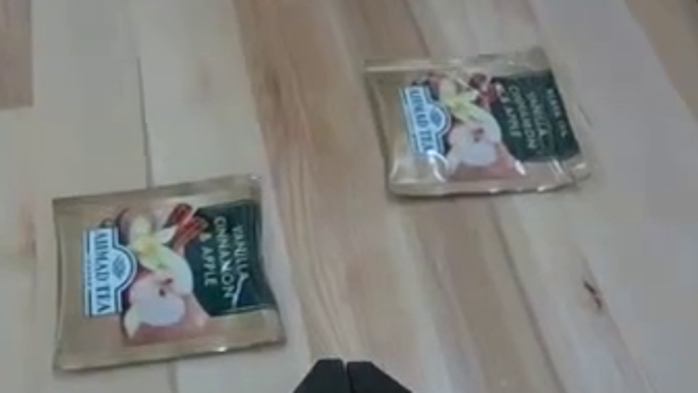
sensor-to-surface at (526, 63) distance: 29.7 centimetres.
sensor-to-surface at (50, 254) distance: 22.6 centimetres.
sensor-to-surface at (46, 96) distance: 26.4 centimetres.
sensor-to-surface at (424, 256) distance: 24.3 centimetres.
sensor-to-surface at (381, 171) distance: 26.1 centimetres.
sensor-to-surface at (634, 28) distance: 31.9 centimetres.
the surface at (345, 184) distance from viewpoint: 25.6 centimetres.
